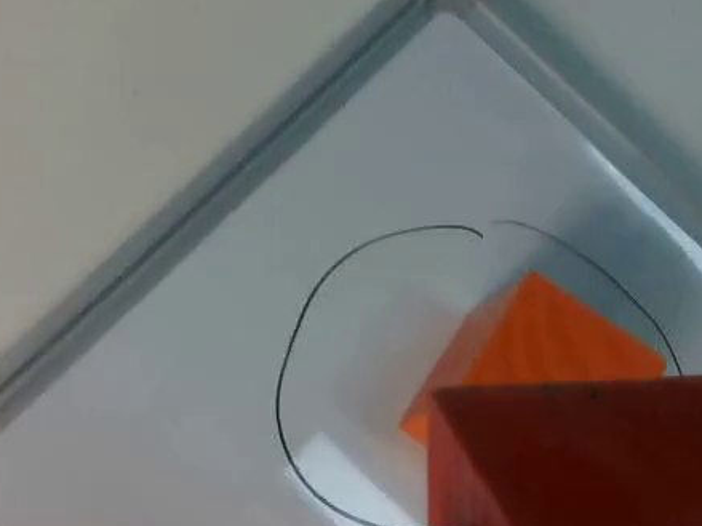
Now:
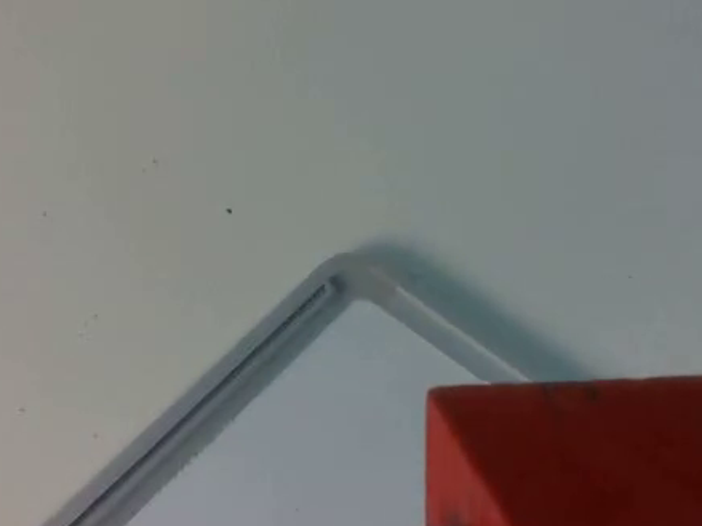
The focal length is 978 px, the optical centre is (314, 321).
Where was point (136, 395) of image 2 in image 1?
[243, 88]
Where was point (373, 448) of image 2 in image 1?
[454, 155]
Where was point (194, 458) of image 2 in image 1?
[301, 151]
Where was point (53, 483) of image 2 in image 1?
[175, 163]
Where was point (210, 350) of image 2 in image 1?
[308, 51]
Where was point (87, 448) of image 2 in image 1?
[202, 133]
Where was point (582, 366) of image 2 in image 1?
[632, 95]
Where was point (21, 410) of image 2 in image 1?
[138, 91]
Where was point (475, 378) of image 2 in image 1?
[544, 99]
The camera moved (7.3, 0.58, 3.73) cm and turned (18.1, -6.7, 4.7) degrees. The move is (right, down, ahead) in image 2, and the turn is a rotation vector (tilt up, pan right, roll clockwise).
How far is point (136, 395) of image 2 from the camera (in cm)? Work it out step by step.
Same point in image 1: (243, 88)
Lens distortion: small
Corrected for the turn = (243, 88) rotated by (-18.1, 6.7, -4.7) degrees = (353, 403)
Parallax in x = 353 − 136 = 217 px
Pixels from centre = 353 − 314 = 39 px
Depth = (focal length × move right − pixels from centre × move ahead) ÷ parallax = (978 × 7.3 − 39 × 3.73) ÷ 217 = (7139.4 − 145.47) ÷ 217 = 6993.93 ÷ 217 = 32.2 cm
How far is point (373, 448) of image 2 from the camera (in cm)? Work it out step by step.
Same point in image 1: (454, 155)
Lens distortion: small
Corrected for the turn = (454, 155) rotated by (-18.1, 6.7, -4.7) degrees = (571, 450)
Parallax in x = 571 − 373 = 198 px
Pixels from centre = 571 − 314 = 257 px
Depth = (focal length × move right − pixels from centre × move ahead) ÷ parallax = (978 × 7.3 − 257 × 3.73) ÷ 198 = (7139.4 − 958.61) ÷ 198 = 6180.79 ÷ 198 = 31.2 cm
